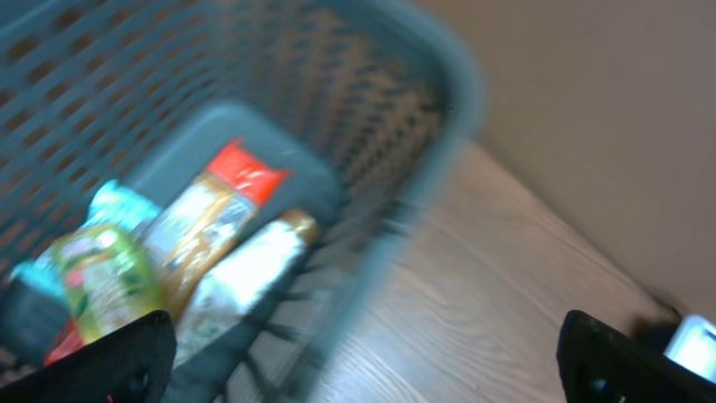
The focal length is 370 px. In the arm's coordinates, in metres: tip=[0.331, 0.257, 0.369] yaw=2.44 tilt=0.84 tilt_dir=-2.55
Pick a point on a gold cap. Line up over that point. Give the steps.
Gold cap: pixel (304, 224)
Where the gripper would land: (274, 330)
Offset right in the picture: about 0.031 m
Offset up in the picture: about 0.119 m
Picture right, in the arm's axes = (cos(yaw), sin(yaw)) = (cos(2.44), sin(2.44)) = (-0.764, 0.645)
Picture up, in the arm's axes = (-sin(yaw), cos(yaw)) = (-0.645, -0.764)
Move = offset right * picture right + offset up * picture up = 0.031 * (-0.764, 0.645) + 0.119 * (-0.645, -0.764) = (-0.100, -0.071) m
Target = tip + move = (0.331, 0.257) + (-0.100, -0.071) = (0.231, 0.186) m
Length of the move = sqrt((-0.100)^2 + (-0.071)^2) = 0.123 m
Lined up before moving (within 0.02 m)? 0.123 >= 0.02, so no
